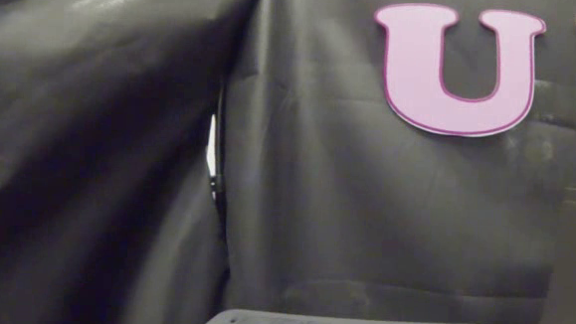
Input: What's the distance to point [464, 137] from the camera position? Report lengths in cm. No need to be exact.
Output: Approximately 45 cm
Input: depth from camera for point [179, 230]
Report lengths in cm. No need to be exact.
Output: Approximately 50 cm
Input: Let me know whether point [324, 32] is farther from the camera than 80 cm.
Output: No
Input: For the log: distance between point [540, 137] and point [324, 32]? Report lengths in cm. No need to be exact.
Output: Approximately 42 cm
